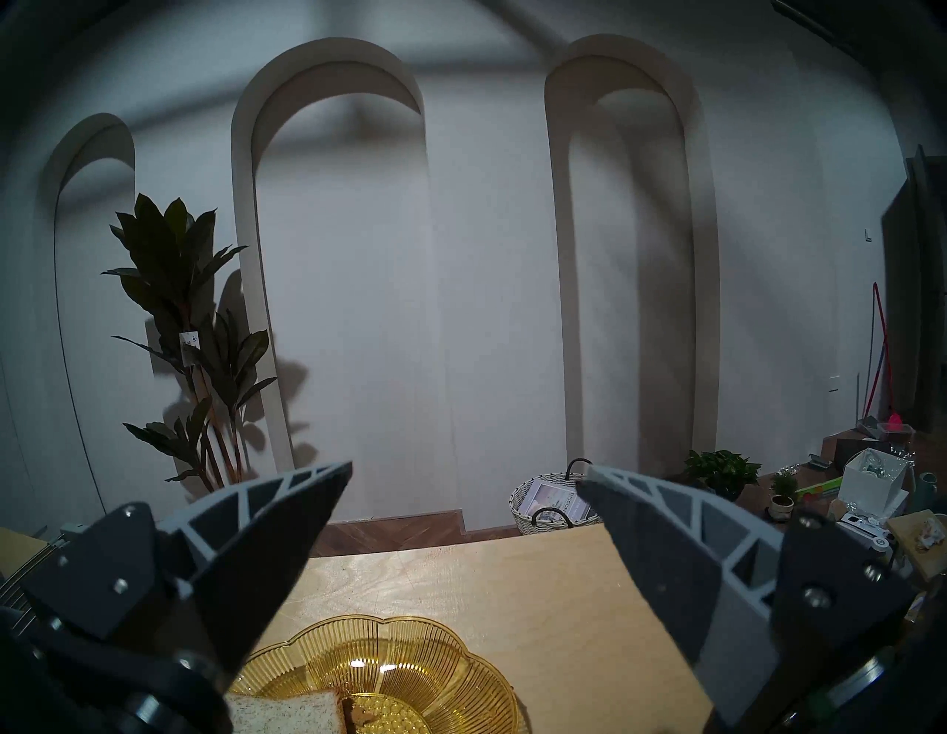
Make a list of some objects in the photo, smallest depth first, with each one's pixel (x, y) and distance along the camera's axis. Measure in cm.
- amber glass plate: [415, 674], 25.1 cm
- tall green potted plant: [169, 252], 108.4 cm
- wicker basket: [547, 519], 115.6 cm
- small potted plant: [784, 484], 134.0 cm
- green bushy plant: [784, 482], 134.4 cm
- small potted plant: [726, 473], 143.2 cm

